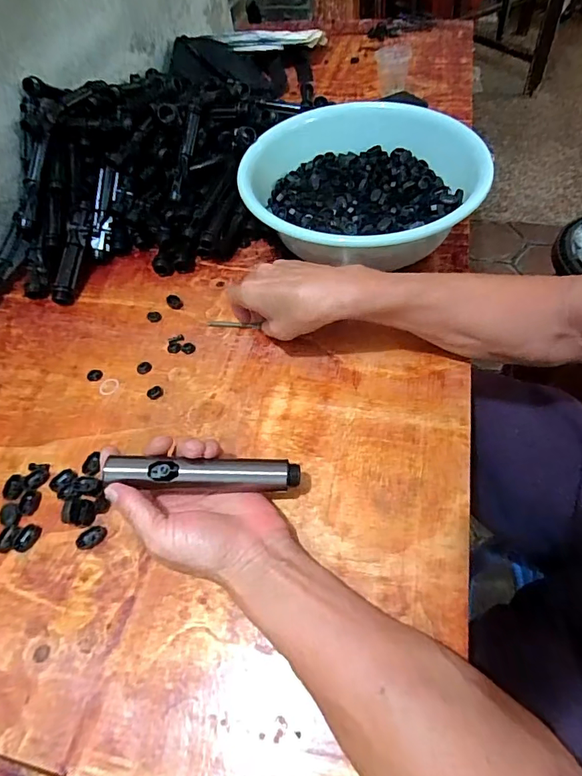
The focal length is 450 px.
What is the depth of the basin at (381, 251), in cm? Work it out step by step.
Edges: (238, 169), (488, 195)
Actual span ≈ 32.5 cm
Apparent span = sqrt((488 - 238)^2 + (195 - 169)^2) = 251 px
Distance = focal length * actual span / apparent span = 450 * 32.5 / 251 = 58.3 cm
